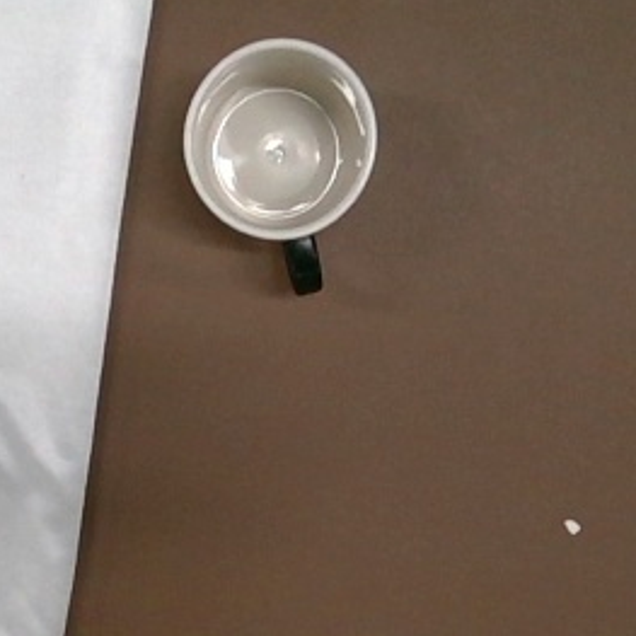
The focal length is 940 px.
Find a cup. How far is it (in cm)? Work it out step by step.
Pixel: (281, 117)
Endpoints: (240, 231), (320, 47)
Size in pixels = √((320 − 240)² + (231 − 47)²) = 201 px
Physical size ≈ 10.4 cm
Depth = focal length × physical size / size in pixels = 940 × 10.4 / 201 = 48.6 cm
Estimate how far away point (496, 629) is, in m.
0.59
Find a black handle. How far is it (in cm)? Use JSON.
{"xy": [303, 257], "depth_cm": 53.6}
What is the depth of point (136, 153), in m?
0.55
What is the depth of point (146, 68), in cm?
53.5
